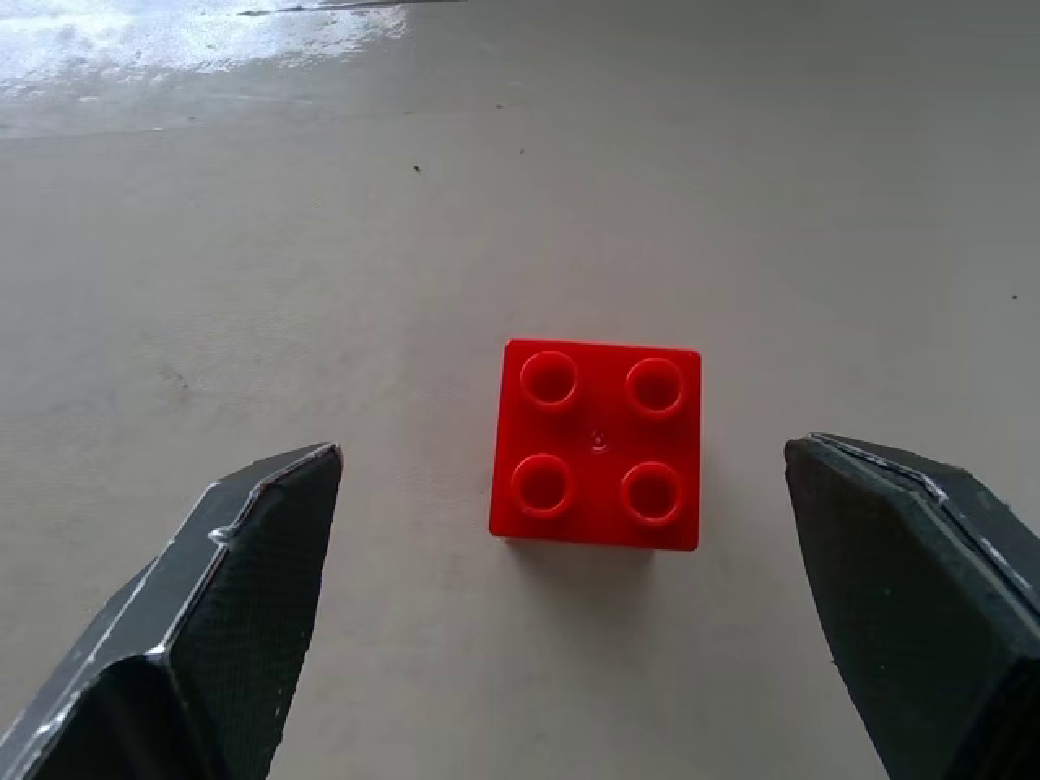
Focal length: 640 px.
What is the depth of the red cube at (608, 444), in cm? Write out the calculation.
Real size ~ 3.2 cm
Edges: (498, 437), (699, 451)
Size in pixels = sqrt((699 - 498)**2 + (451 - 437)**2) = 201 px
Distance from the camera = focal length * real size / size in pixels = 640 * 3.2 / 201 = 10.2 cm
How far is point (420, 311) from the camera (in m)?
0.135
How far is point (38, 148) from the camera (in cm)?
14.8
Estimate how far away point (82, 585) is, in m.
0.124
